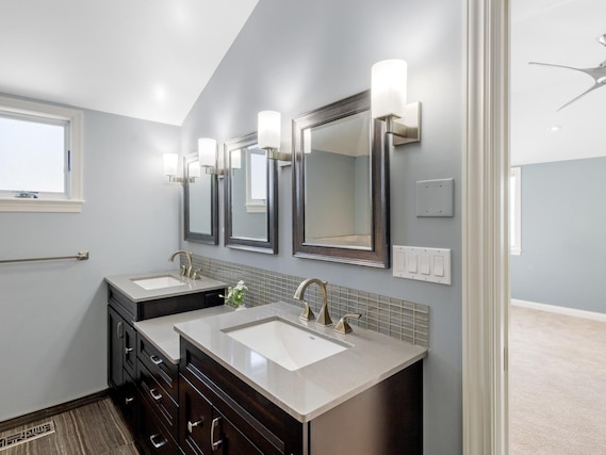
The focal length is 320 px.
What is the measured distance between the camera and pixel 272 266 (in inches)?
74.1

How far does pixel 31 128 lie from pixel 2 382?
5.95 ft

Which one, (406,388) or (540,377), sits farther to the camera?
(540,377)

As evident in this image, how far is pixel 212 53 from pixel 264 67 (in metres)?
0.59

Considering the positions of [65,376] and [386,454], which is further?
[65,376]

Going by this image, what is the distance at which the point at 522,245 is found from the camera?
5.07 metres

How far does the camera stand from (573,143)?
4.25 metres

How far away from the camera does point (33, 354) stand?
2196 millimetres

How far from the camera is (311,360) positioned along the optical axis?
4.28 feet

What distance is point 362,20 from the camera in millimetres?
1369

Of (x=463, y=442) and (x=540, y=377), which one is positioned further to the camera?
(x=540, y=377)

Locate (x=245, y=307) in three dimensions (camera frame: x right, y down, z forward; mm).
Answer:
(-377, 518, 2029)

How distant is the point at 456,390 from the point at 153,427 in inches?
61.4

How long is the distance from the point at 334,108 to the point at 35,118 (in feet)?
7.53

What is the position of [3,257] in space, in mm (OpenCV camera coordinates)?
(-2066, 205, 2078)

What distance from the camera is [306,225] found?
1644 millimetres

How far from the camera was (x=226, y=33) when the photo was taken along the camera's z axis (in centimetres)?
210

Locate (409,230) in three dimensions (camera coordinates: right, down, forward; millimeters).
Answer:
(404, 12, 1227)

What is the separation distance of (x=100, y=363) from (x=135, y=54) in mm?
2366

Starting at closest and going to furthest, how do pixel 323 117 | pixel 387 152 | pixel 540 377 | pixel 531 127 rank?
pixel 387 152 → pixel 323 117 → pixel 540 377 → pixel 531 127

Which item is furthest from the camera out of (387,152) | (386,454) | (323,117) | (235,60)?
(235,60)

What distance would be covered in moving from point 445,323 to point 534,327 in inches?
158

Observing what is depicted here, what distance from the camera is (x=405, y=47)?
4.02 ft
